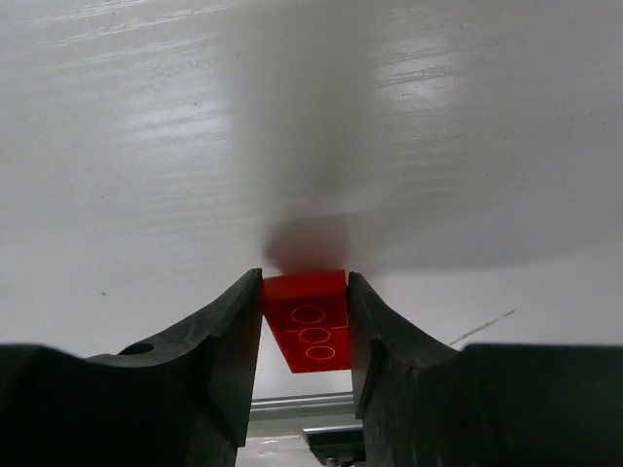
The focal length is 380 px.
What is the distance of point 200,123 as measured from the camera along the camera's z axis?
4.27 inches

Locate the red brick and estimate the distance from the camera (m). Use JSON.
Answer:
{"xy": [311, 331], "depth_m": 0.149}

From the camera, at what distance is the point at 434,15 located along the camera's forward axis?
0.089 m

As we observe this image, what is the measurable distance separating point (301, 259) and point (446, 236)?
0.057 metres

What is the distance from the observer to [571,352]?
34mm

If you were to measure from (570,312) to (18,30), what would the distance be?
23.7 centimetres

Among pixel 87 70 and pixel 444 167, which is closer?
pixel 87 70

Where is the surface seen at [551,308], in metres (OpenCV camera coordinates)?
(0.113, 0.038, 0.185)

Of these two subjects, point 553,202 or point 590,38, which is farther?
point 553,202

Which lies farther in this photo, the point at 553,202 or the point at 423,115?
the point at 553,202

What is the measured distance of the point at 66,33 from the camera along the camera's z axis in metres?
0.090

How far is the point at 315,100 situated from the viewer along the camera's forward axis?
4.11 inches

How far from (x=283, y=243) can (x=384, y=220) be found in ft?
0.128

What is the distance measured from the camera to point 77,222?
0.136 m

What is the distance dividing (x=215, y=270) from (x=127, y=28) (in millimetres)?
94

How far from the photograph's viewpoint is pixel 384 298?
175 mm

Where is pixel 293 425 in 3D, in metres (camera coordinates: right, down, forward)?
(-0.022, 0.159, 0.310)

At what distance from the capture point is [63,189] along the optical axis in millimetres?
125
